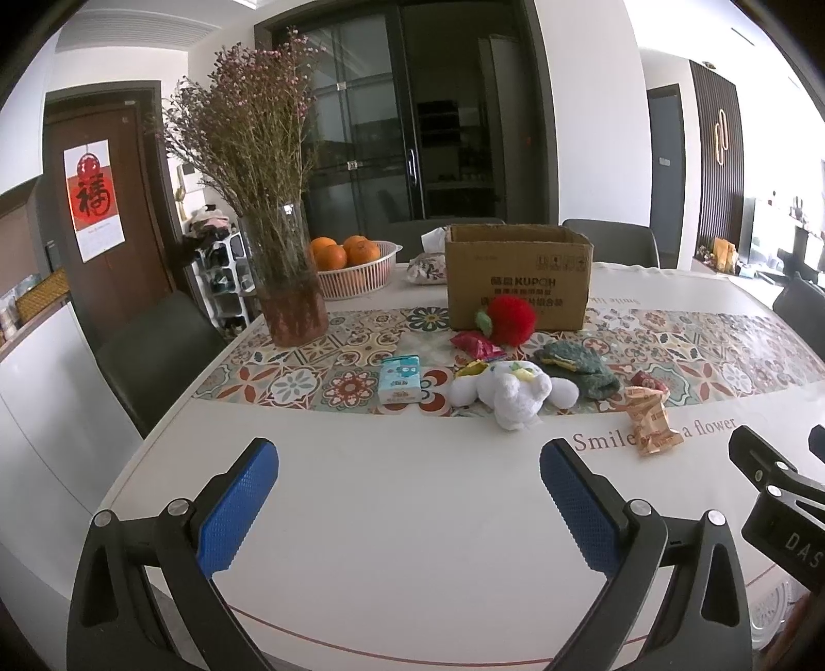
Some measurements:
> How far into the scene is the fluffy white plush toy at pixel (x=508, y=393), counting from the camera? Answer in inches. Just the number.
11.8
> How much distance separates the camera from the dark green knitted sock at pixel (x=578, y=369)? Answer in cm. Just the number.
35.3
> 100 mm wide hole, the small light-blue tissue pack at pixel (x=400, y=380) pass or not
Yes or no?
Yes.
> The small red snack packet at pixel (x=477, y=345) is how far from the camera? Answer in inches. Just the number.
17.5
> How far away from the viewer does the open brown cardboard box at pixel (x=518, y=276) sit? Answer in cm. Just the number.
45.3
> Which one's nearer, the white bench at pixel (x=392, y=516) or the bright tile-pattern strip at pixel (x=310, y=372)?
white bench
